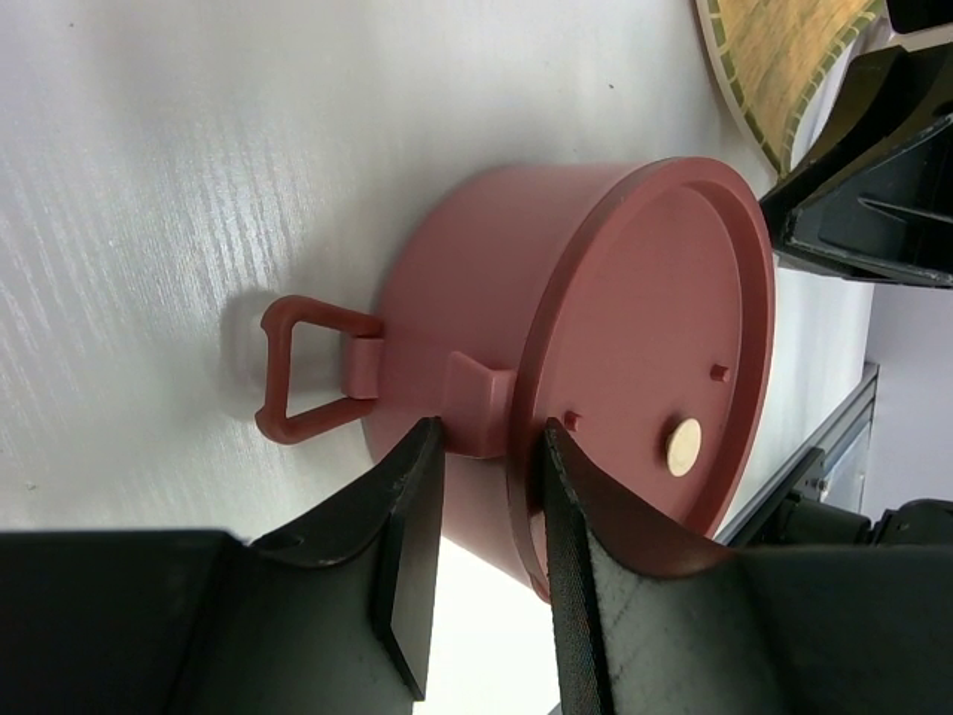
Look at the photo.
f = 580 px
What forward distance along the gripper's pointing direction separates the fingertips from the lid at 646,353?
0.035 metres
Tell me which way, left or right, the TCP should go for the red loop handle at 289,312.
Left
You're trying to reach the lid at 646,353. Move left or right?
Right
Along the approach direction, how far is the red loop handle at 289,312 past the fingertips?
0.024 metres
